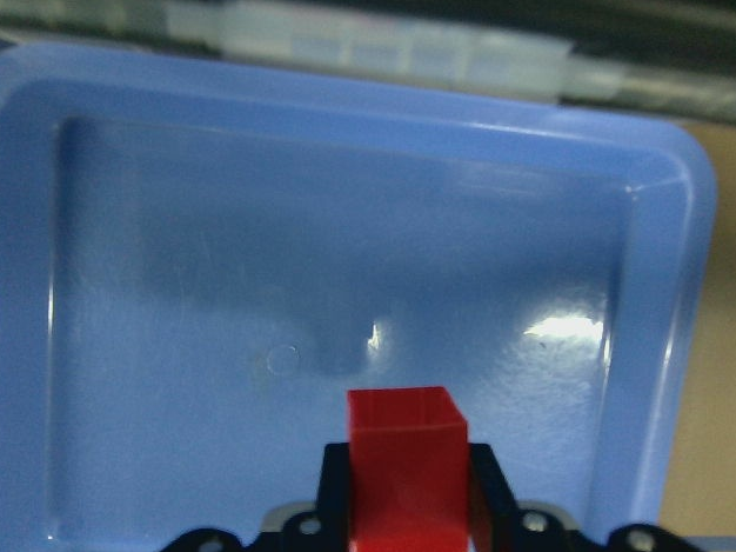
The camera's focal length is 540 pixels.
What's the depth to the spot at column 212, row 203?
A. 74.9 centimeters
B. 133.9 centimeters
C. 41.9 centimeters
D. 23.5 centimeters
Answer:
D.
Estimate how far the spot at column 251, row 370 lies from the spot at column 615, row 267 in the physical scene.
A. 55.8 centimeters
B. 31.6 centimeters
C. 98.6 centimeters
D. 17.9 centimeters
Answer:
D.
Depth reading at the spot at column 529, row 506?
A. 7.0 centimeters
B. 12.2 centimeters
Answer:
B.
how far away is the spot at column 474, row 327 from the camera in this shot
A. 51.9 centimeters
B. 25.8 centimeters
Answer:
B.
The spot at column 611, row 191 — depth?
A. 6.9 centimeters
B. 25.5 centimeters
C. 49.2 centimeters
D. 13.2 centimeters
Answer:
B.
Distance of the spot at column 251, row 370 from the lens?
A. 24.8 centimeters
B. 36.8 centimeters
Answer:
A.
